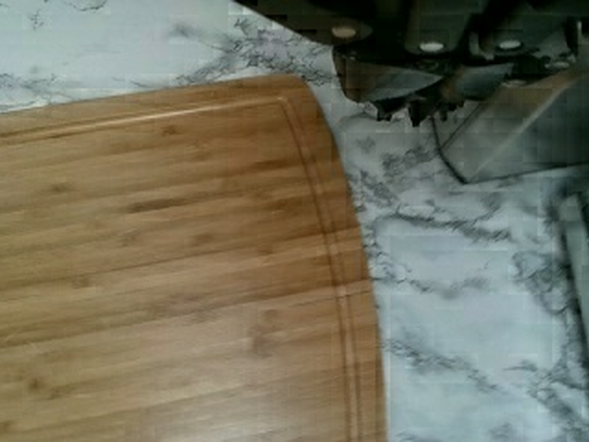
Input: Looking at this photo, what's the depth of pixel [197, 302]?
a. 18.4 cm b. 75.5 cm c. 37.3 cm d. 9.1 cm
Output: c. 37.3 cm
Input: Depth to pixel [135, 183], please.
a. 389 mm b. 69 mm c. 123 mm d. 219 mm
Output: a. 389 mm
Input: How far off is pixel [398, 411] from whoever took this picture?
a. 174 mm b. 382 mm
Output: b. 382 mm
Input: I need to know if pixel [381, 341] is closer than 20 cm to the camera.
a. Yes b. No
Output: b. No
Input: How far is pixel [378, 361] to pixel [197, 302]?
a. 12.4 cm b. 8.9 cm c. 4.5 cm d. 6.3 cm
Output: a. 12.4 cm
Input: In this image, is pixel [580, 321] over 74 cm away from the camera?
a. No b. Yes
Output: a. No
